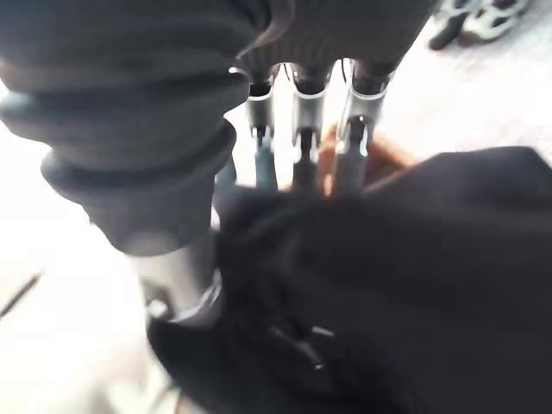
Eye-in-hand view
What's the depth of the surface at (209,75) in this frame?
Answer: ~0.058 m.
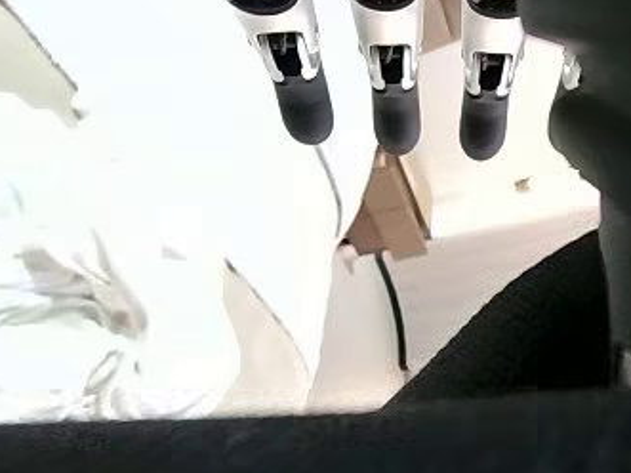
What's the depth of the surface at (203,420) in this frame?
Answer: ~0.076 m.
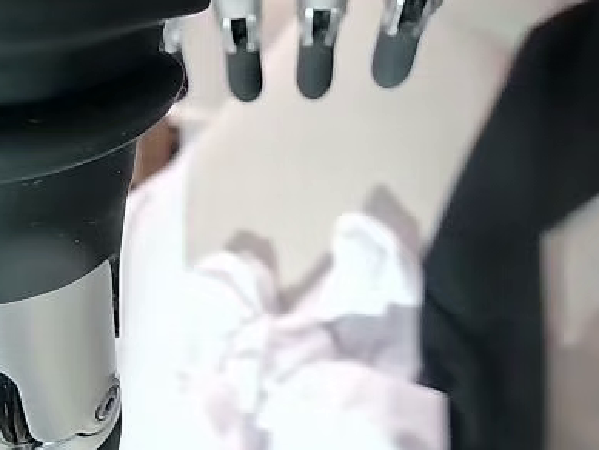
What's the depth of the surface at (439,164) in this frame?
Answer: ~0.374 m.
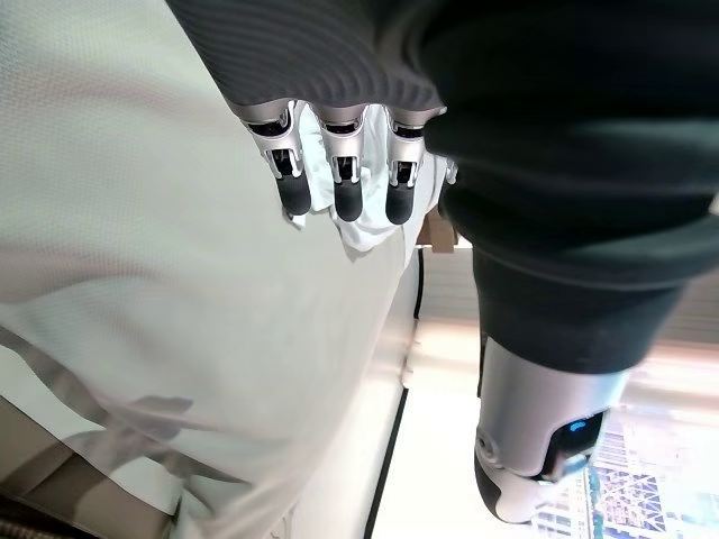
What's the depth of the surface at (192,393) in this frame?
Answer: ~0.368 m.
